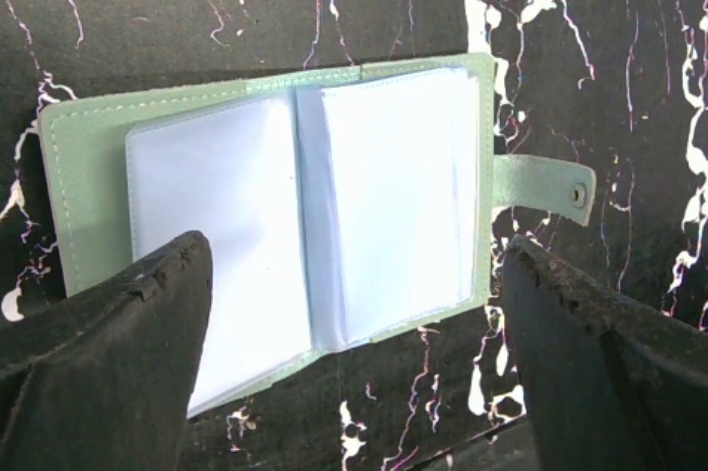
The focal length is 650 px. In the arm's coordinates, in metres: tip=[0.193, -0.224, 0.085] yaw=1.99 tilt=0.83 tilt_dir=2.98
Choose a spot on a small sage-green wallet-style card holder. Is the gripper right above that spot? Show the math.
Small sage-green wallet-style card holder: pixel (338, 180)
Spot straight below the gripper: (255, 194)
Error right in the image ≈ 0.028 m
Error up in the image ≈ 0.001 m
Image right, in the arm's axes = (cos(yaw), sin(yaw)) = (cos(1.99), sin(1.99)) = (-0.407, 0.913)
Image up, in the arm's axes = (-sin(yaw), cos(yaw)) = (-0.913, -0.407)
Move = error right × image right + error up × image up = 0.028 × (-0.407, 0.913) + 0.001 × (-0.913, -0.407) = (-0.012, 0.025) m
New position = tip + move = (0.193, -0.224) + (-0.012, 0.025) = (0.181, -0.199) m
Length of the move = √((-0.012)² + 0.025²) = 0.028 m
Lined up (within 0.02 m)? 0.028 ≥ 0.02, so no
